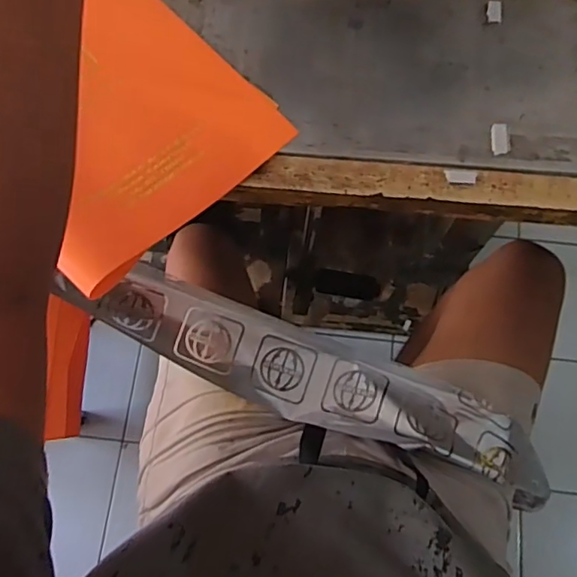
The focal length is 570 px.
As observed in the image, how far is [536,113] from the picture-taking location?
534 millimetres

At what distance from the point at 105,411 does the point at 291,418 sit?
84.7 centimetres

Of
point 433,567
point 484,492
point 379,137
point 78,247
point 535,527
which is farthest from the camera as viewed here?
point 535,527

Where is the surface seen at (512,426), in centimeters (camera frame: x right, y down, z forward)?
(26.0, 16.0, 66.2)

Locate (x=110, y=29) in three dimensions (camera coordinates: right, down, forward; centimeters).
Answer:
(-17.1, -24.9, 55.4)

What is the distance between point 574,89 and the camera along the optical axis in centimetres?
54.4

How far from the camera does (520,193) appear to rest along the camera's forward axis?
0.516 meters

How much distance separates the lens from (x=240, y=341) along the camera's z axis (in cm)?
67.0

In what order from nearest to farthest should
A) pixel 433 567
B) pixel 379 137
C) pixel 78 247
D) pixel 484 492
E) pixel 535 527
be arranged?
pixel 433 567, pixel 78 247, pixel 379 137, pixel 484 492, pixel 535 527

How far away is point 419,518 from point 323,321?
0.945 metres

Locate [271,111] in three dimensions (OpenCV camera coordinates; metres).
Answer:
(-0.016, -0.166, 0.540)

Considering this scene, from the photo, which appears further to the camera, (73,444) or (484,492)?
(73,444)

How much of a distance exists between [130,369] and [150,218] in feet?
3.172

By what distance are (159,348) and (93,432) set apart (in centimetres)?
81.5

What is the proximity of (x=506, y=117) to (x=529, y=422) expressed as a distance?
1.195 feet

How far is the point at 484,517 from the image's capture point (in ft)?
2.079

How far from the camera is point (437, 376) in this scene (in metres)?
0.681

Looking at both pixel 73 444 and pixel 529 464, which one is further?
pixel 73 444

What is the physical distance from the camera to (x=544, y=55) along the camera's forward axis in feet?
1.816

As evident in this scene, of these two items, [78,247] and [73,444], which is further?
[73,444]

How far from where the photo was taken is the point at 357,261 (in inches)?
56.22

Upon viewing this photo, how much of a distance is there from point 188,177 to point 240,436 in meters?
0.289

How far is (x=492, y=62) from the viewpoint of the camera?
1.801ft
